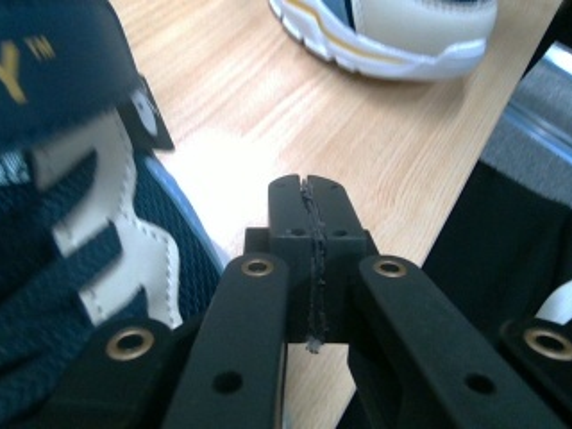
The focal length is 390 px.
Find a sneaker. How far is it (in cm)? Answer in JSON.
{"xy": [392, 40], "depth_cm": 16.8}
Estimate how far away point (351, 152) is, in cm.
17.3
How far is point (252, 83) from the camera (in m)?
0.18
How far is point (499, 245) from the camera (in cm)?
24.4
